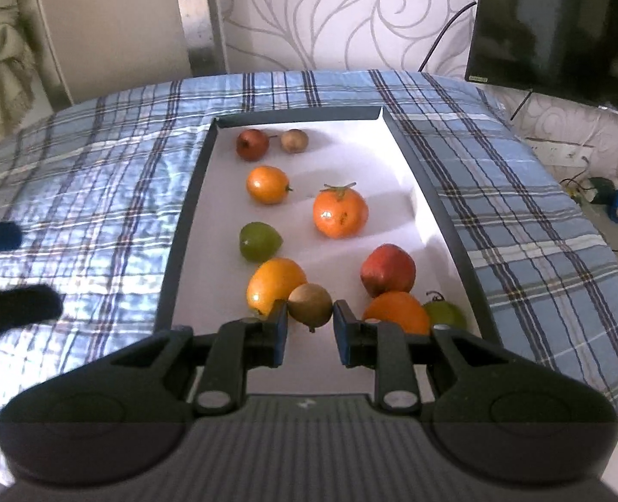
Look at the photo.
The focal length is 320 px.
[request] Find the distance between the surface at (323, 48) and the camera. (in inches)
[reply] 20.3 in.
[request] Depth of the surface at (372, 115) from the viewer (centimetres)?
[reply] Roughly 30.1 cm.
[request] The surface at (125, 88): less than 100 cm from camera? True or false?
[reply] true
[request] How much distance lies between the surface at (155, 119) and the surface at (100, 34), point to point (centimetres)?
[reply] It's about 26.7 cm.
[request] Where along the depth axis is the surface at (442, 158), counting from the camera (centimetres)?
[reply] Roughly 30.5 cm from the viewpoint.
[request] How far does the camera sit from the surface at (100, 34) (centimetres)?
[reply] About 38.3 cm.
